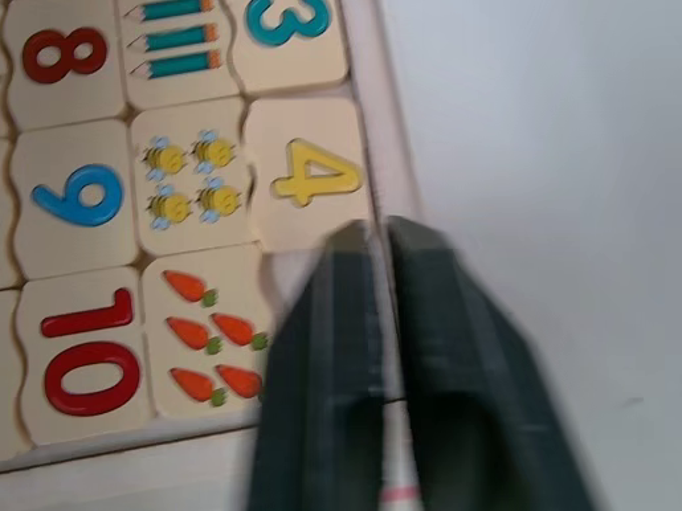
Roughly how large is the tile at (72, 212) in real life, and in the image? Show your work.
Physical size ≈ 3.5 cm
Opposite edges: (65, 127), (78, 270)
Size in the image = √((78 - 65)² + (270 - 127)²) = 144 px
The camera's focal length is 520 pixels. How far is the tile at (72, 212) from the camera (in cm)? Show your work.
Distance from the camera = focal length · physical size / size in the image = 520 · 3.5 / 144 = 12.6 cm
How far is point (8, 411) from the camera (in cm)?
11.3
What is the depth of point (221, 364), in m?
0.115
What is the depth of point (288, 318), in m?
0.076
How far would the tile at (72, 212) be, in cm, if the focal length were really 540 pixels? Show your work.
Distance from the camera = focal length · physical size / size in the image = 540 · 3.5 / 144 = 13.1 cm
